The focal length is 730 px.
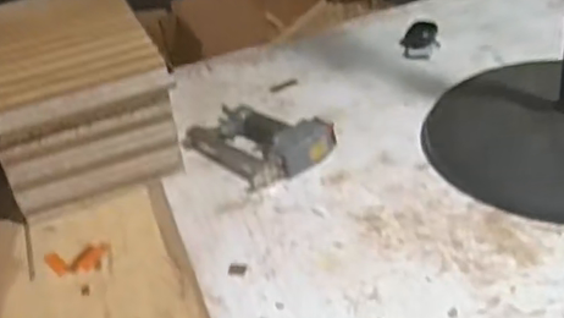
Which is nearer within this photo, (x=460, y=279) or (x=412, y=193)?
(x=460, y=279)

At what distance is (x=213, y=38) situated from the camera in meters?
2.287

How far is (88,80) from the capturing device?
36.33 inches

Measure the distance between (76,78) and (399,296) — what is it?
1.587 feet

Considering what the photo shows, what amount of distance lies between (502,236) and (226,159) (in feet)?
1.293

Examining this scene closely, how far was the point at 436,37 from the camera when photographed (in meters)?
1.264

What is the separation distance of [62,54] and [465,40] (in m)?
0.658

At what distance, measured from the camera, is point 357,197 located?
0.955 meters

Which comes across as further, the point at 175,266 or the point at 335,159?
the point at 335,159

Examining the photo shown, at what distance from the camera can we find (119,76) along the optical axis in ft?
3.019

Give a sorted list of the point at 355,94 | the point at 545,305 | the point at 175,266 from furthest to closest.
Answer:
the point at 355,94, the point at 175,266, the point at 545,305

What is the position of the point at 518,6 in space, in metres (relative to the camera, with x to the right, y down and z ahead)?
(0.407, -0.262, 1.303)

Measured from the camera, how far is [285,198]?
0.967m

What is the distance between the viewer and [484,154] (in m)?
0.978

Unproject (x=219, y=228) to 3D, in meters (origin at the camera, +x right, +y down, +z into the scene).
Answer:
(-0.082, 0.090, 0.932)

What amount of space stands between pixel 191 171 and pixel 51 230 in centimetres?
20.9

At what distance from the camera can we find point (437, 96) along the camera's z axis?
112.1 cm

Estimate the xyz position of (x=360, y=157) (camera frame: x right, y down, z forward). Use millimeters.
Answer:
(108, -2, 1019)

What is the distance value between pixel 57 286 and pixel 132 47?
1.087 feet

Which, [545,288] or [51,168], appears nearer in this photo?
[545,288]

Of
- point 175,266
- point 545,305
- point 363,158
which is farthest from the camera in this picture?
point 363,158

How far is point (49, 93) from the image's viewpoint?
2.959ft

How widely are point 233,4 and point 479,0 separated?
1.139 metres
